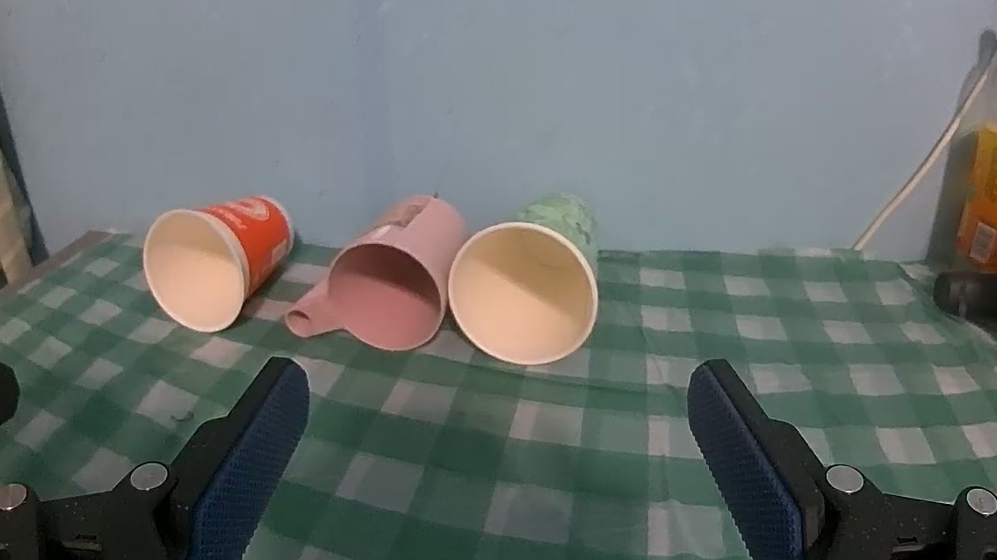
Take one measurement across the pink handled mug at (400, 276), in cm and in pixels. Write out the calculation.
True size ≈ 11.0 cm
Opposite edges: (352, 333), (457, 210)
Size in pixels = √((457 − 352)² + (333 − 210)²) = 162 px
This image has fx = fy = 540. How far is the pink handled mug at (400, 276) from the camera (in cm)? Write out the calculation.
Depth = focal length × true size / size in pixels = 540 × 11.0 / 162 = 36.7 cm
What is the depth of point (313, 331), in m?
0.33
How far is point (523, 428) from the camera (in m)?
0.26
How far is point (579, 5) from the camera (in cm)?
37.7
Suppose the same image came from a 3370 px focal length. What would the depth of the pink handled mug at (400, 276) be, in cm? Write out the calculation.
Depth = focal length × true size / size in pixels = 3370 × 11.0 / 162 = 228.8 cm
